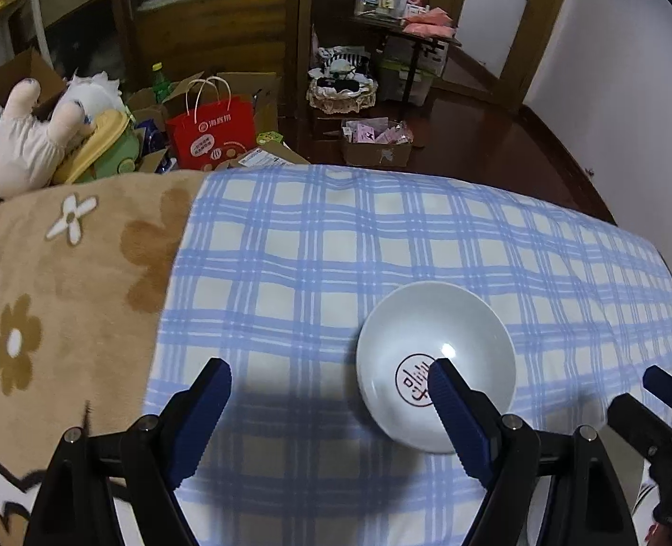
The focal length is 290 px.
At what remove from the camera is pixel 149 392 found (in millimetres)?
170

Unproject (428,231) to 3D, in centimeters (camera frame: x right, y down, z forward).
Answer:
(8.8, -4.0, 26.9)

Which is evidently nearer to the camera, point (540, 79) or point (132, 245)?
point (132, 245)

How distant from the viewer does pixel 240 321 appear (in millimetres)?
202

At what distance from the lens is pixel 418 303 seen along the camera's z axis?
198 millimetres

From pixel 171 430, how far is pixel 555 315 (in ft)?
1.018

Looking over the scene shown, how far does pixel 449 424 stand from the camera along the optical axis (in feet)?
0.279

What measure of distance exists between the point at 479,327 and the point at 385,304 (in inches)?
3.05

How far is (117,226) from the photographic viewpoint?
0.245 m

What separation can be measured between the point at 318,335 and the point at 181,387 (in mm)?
109

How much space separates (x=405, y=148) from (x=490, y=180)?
1.469 feet

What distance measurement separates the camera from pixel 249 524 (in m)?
0.132

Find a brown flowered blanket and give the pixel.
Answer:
(49,278)

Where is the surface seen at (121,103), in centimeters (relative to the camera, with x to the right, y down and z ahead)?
(-56.0, -45.5, 51.8)

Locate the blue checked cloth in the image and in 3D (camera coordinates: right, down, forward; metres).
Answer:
(381, 240), at (0.041, -0.029, 0.262)

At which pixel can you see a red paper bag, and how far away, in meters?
(213, 133), 0.666 meters

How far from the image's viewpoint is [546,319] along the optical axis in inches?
8.85

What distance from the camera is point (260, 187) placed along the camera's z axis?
0.908ft

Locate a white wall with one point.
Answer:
[619,70]

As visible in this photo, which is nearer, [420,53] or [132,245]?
[132,245]
